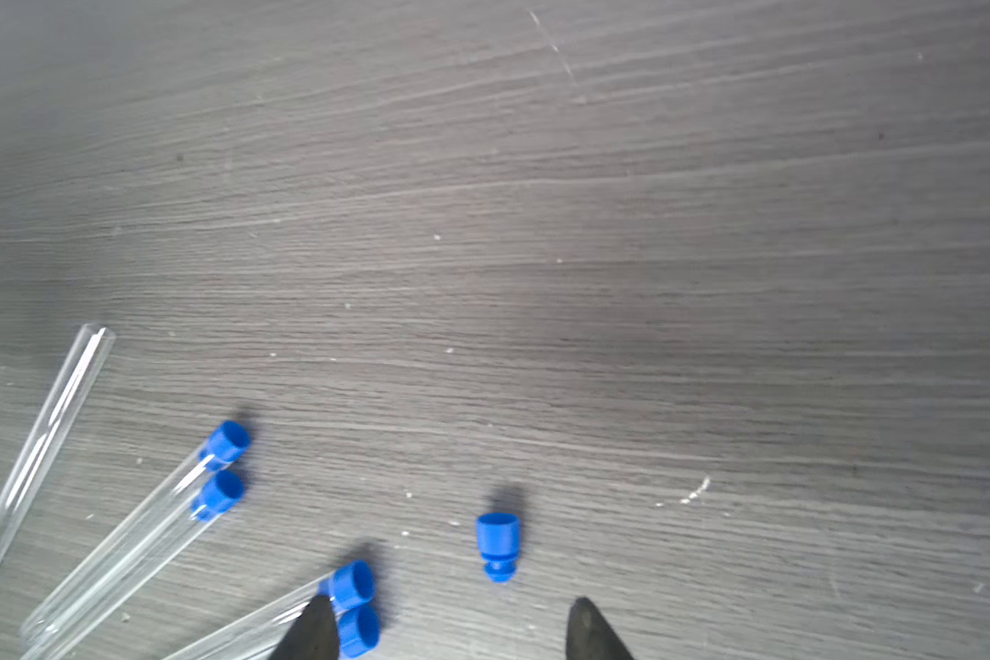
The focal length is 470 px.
Prompt: Can you see if the bare test tube near (37, 451) is left of the fingertips?
Response: Yes.

Prompt: Can you see if the loose blue stopper near (499, 544) is left of the fingertips?
Response: No.

Prompt: What distance separates the bare test tube near (37, 451) from the camera?
Response: The distance between the lens and the bare test tube near (37, 451) is 279 mm.

